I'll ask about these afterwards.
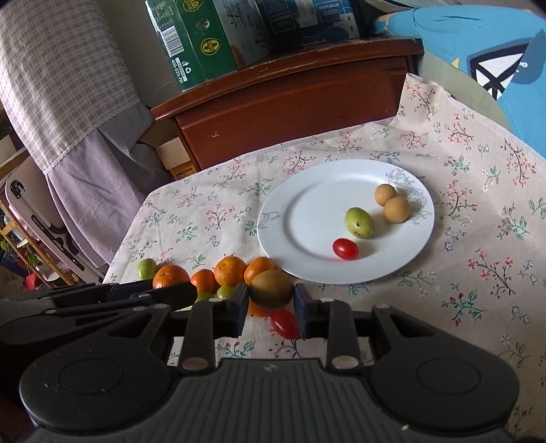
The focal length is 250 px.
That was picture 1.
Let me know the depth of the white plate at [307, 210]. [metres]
The distance from the camera to the white plate at [307, 210] comes out to 0.311 m.

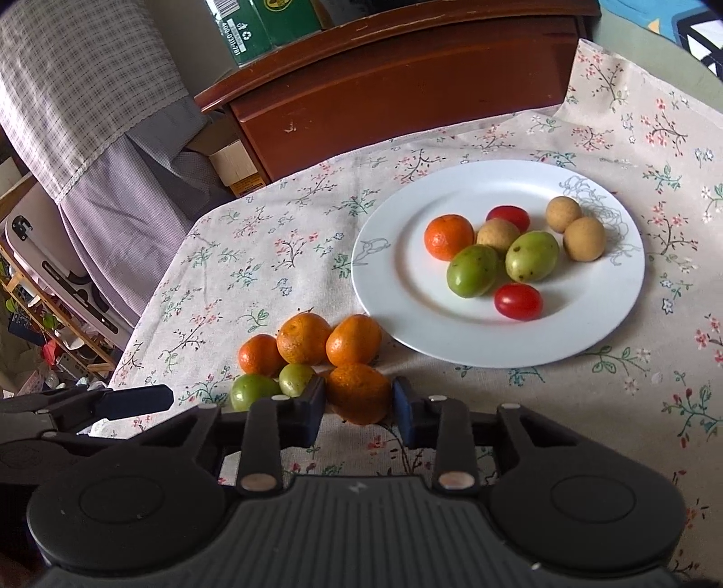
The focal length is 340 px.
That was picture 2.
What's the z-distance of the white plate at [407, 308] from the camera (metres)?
The white plate at [407, 308] appears at a camera distance of 0.198 m.

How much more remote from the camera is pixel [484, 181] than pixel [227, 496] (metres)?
Compared with pixel [227, 496], pixel [484, 181] is farther from the lens by 0.208 m.

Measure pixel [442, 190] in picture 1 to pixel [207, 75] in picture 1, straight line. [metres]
The straight-line distance between pixel [442, 190] in picture 1 and pixel [207, 75] in picture 1 is 0.394 m.

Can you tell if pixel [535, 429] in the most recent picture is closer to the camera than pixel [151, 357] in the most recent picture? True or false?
True

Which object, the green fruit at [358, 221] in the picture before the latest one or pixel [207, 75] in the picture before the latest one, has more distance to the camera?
Checking the green fruit at [358, 221] in the picture before the latest one against pixel [207, 75] in the picture before the latest one, the farther from the camera turns out to be pixel [207, 75] in the picture before the latest one.

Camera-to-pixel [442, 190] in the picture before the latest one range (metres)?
Measured from the camera, pixel [442, 190] in the picture before the latest one is 0.271 m away.

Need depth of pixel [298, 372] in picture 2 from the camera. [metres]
From the lens, pixel [298, 372] in picture 2 is about 0.183 m away.

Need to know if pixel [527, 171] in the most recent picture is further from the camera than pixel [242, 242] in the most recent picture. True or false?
False

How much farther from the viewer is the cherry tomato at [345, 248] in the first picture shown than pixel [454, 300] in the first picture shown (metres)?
The depth gap between pixel [454, 300] in the first picture shown and the farther cherry tomato at [345, 248] in the first picture shown is 0.061 m.

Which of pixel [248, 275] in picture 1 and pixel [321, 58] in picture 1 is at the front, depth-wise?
Looking at pixel [248, 275] in picture 1 and pixel [321, 58] in picture 1, what sits nearer the lens is pixel [248, 275] in picture 1.

